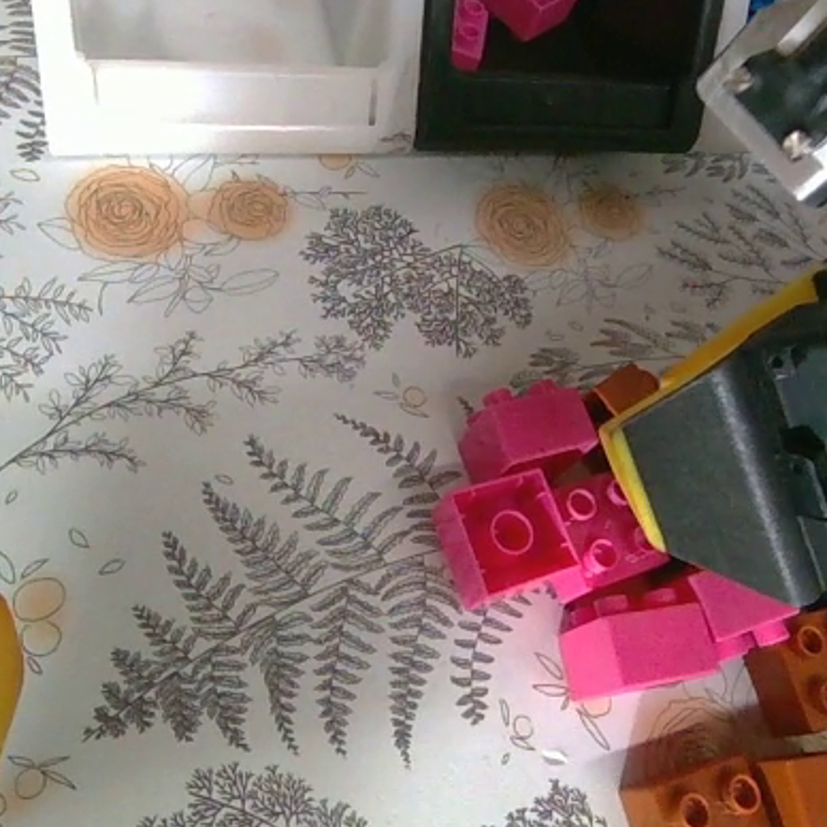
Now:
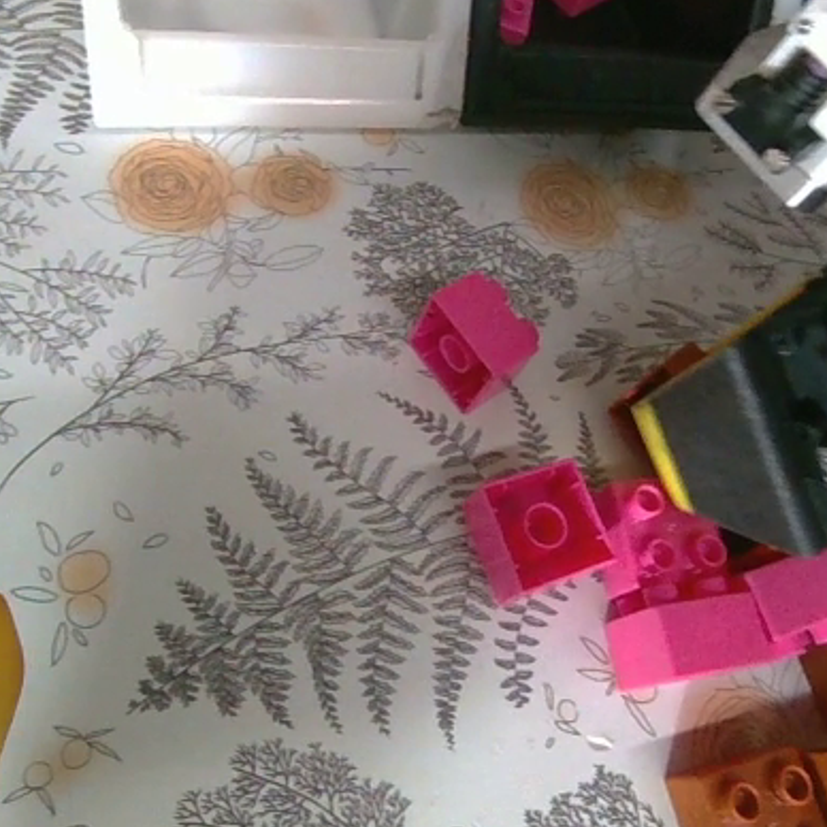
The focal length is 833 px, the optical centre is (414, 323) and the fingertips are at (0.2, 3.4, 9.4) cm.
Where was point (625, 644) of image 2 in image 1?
[578, 657]
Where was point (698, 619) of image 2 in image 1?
[648, 629]
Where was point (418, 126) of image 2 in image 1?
[373, 151]
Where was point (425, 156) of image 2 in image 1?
[380, 180]
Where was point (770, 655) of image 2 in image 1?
[717, 660]
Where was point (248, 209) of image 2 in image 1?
[205, 234]
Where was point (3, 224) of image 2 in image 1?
out of view
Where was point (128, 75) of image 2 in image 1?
[83, 103]
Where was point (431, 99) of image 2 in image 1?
[385, 124]
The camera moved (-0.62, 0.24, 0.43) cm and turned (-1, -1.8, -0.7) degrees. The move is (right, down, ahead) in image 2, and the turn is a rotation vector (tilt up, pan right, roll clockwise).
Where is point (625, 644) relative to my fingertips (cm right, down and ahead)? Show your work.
In image 1: (578, 657)
Lens distortion: small
With the camera's turn undone = (578, 657) rotated by (1, 1.8, 0.7) degrees = (600, 645)
Shift in x = 600 − 625 = -25 px
Pixels from centre = 600 − 414 = 186 px
Depth = (focal length × move right − pixels from centre × move ahead) / shift = (833 × (-0.62) − 186 × 0.43) / (-25) = (-516.46 − 79.98) / (-25) = -596.44 / (-25) = 23.9 cm
Right of the camera = (x − centre x) × depth / focal length = (625 − 414) × 23.9 / 833 = 6.1 cm
Down from the camera = (y − centre y) × depth / focal length = (644 − 323) × 23.9 / 833 = 9.2 cm
From the fingertips = (right, down, depth) − fingertips = (6.1, 9.2, 23.9) − (0.2, 3.4, 9.4) = (5.9, 5.8, 14.5) cm
Between the fingers? no
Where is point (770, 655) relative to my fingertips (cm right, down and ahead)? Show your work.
In image 1: (717, 660)
Lens distortion: small, but the shift is too small to rely on once the turn is undone
Depth by eye ≈ 22.4 cm
Right of the camera = (x − centre x) × depth / focal length = (770 − 414) × 22.4 / 833 = 9.6 cm
Down from the camera = (y − centre y) × depth / focal length = (655 − 323) × 22.4 / 833 = 8.9 cm
From the fingertips = (right, down, depth) − fingertips = (9.6, 8.9, 22.4) − (0.2, 3.4, 9.4) = (9.4, 5.5, 13.0) cm
Between the fingers? no
